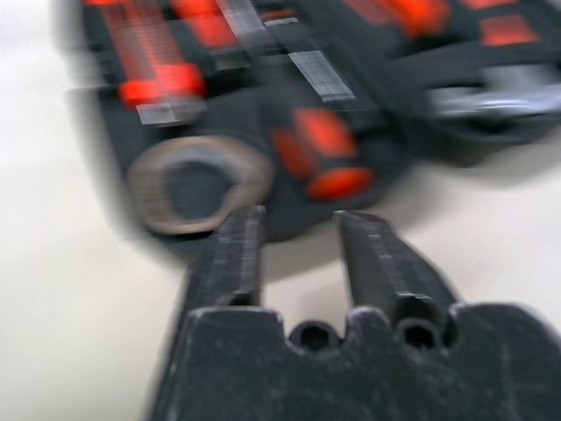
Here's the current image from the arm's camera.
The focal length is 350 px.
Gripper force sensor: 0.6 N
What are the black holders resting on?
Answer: A pale, whitish surface
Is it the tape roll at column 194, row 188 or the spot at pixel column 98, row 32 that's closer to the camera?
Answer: tape roll at column 194, row 188
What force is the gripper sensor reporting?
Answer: 0.6 N
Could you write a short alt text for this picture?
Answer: A blurry close-up of a dark gripper in front of black holders containing orange and metallic items.
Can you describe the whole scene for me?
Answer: Two dark gripper fingers reach in from the bottom of a blurry view. Beyond them, black holders with orange and silvery items, including a tan ring, sit on a pale surface.
